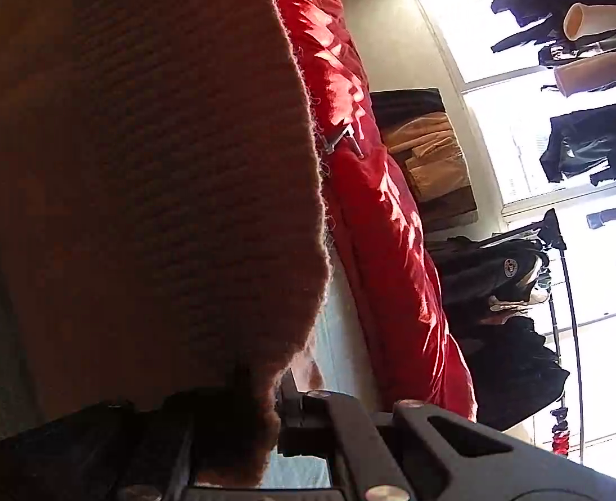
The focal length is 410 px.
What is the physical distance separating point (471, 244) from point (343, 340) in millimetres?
1441

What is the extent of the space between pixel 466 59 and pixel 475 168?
0.682 meters

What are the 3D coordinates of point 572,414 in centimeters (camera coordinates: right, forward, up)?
(159.5, 198.1, -92.1)

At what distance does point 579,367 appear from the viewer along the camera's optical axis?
1.574 meters

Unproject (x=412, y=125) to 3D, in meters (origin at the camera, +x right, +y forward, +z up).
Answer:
(0.470, 1.770, 0.556)

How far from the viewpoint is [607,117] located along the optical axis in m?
1.488

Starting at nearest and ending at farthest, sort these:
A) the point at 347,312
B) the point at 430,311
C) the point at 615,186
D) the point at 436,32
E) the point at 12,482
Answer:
the point at 12,482
the point at 347,312
the point at 430,311
the point at 615,186
the point at 436,32

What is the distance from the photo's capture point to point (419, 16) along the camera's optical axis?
7.450ft

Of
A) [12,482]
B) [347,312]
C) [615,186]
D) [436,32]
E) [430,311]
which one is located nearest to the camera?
[12,482]

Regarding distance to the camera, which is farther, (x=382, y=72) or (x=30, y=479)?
(x=382, y=72)

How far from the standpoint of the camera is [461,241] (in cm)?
193.2

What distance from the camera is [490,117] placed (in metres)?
2.267

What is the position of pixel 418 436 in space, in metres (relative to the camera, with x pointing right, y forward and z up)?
(0.022, 0.075, -0.036)

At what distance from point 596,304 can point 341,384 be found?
2293mm

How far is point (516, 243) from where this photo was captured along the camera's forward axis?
1478mm

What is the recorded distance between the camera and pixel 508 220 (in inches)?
89.06

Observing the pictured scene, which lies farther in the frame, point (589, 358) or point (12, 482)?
point (589, 358)

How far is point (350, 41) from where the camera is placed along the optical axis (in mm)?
1074

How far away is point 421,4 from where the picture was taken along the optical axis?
2266 mm

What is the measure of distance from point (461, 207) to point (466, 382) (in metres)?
1.048

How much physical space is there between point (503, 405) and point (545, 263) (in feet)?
1.987

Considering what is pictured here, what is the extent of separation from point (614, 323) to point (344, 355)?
7.696 feet
